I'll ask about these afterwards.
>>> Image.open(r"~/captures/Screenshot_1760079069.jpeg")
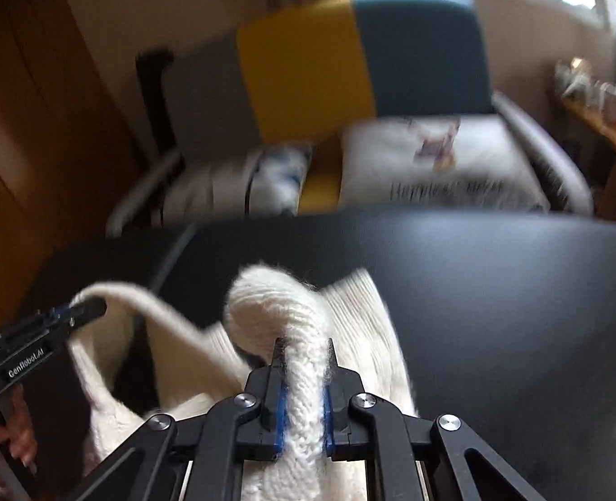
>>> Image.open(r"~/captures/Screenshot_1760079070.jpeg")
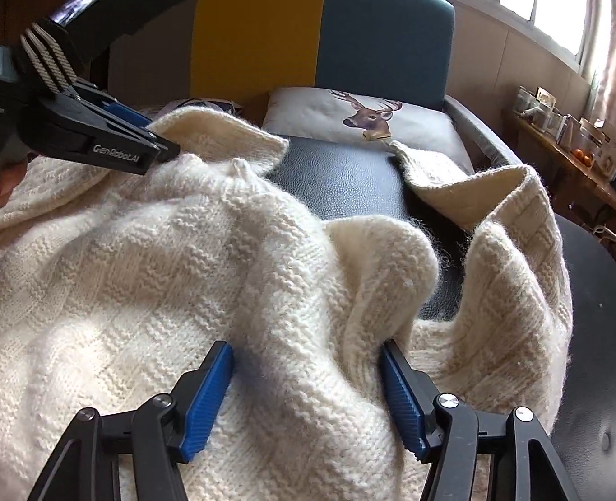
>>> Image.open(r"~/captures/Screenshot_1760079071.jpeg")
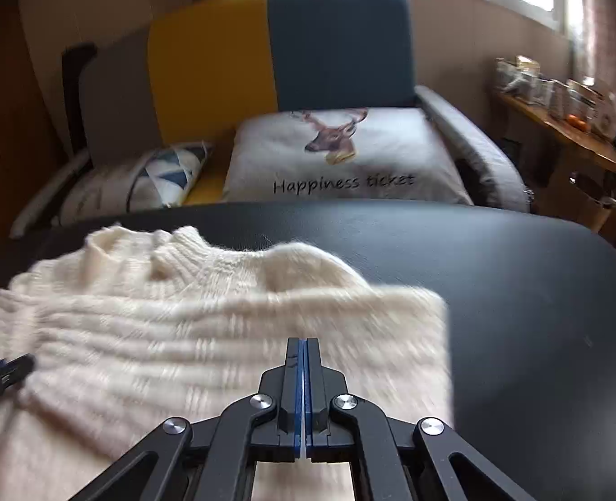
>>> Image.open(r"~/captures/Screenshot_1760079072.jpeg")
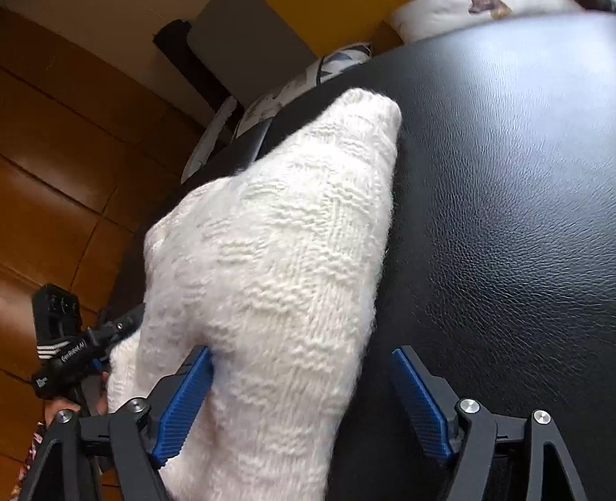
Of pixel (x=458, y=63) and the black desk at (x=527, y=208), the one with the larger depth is pixel (x=458, y=63).
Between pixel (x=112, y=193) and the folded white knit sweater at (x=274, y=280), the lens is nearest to the folded white knit sweater at (x=274, y=280).
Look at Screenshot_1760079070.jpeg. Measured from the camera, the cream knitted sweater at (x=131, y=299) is 0.126 m away.
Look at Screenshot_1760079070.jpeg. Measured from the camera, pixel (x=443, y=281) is 0.175 m away.
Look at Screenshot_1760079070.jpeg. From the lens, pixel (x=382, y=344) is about 0.110 m away.
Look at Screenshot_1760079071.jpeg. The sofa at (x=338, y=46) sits 0.578 m from the camera.
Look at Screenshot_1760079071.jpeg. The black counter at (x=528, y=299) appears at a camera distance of 0.175 m.
